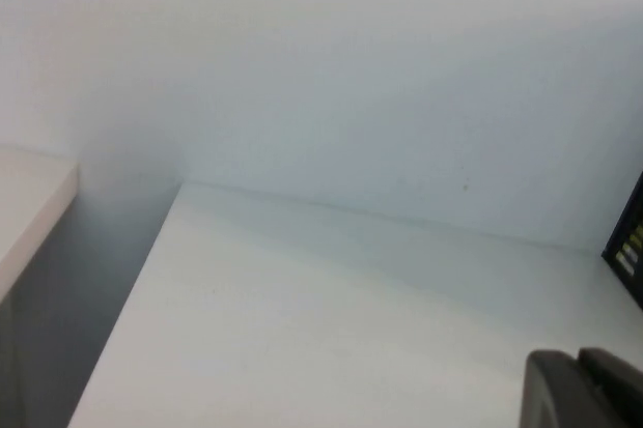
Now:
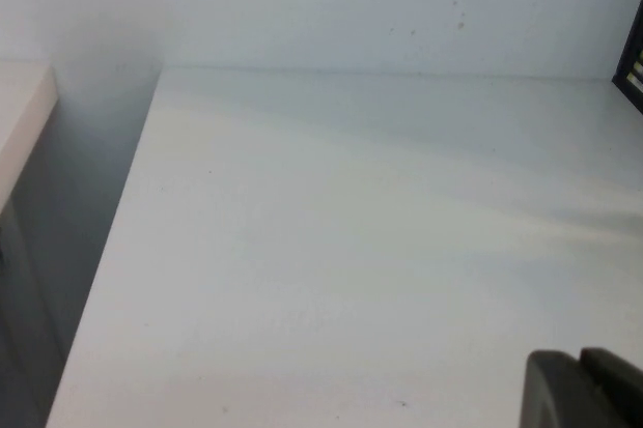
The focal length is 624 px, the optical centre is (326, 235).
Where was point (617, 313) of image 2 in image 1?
out of view
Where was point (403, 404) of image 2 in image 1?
out of view
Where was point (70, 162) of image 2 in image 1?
[74, 252]
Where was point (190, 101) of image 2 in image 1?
[204, 219]
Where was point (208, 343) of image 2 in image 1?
out of view
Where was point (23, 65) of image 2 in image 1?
[52, 161]
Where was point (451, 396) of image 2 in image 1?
out of view
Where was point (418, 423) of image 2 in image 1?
out of view
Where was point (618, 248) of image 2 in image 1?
out of view
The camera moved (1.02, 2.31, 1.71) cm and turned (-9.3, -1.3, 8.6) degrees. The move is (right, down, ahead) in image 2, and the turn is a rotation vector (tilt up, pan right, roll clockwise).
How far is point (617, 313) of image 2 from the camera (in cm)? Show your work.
In image 1: out of view, so can't triangulate
Depth by eye ≈ 35.2 cm
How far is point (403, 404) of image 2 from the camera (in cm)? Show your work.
In image 1: out of view, so can't triangulate
Depth by eye ≈ 28.2 cm
